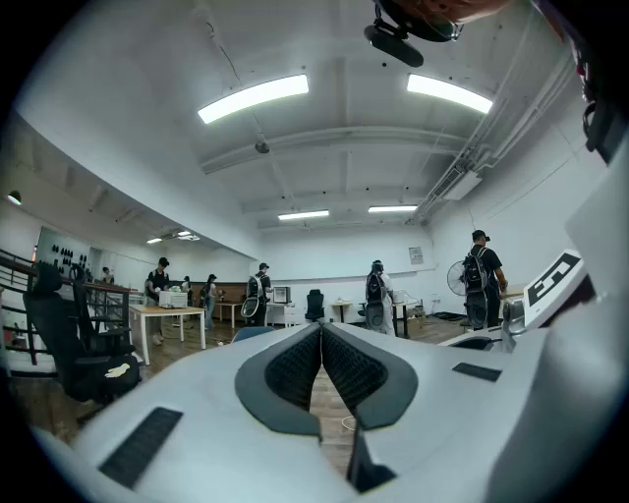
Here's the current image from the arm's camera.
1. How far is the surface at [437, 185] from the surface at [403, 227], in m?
About 2.092 metres
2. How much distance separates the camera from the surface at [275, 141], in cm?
About 194.6 centimetres
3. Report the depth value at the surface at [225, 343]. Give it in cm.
About 233.9 centimetres
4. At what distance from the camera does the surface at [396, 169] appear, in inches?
About 103.5 inches
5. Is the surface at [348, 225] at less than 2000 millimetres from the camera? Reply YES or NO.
NO
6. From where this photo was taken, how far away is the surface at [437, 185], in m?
About 2.328 metres
